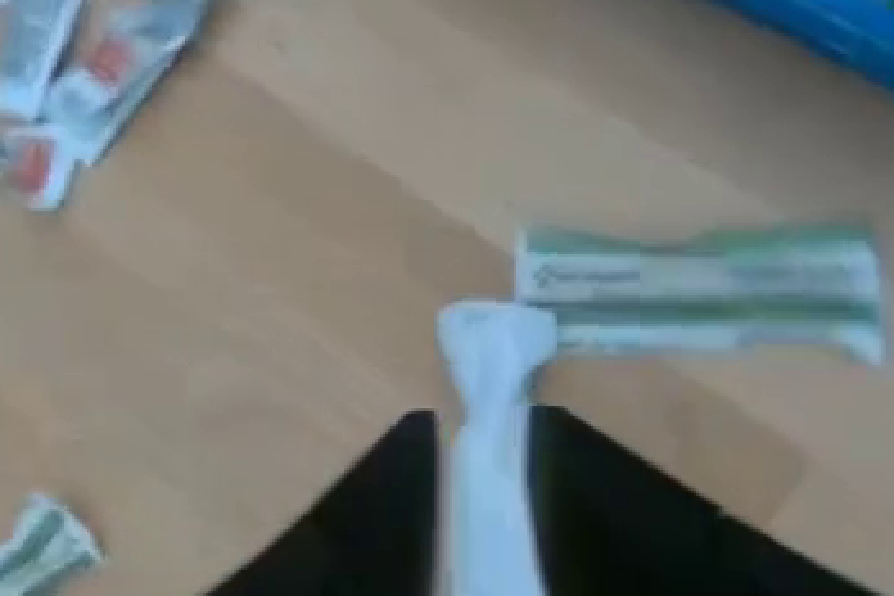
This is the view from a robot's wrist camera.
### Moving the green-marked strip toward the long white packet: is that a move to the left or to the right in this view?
Left.

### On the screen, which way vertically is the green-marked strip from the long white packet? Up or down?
Up.

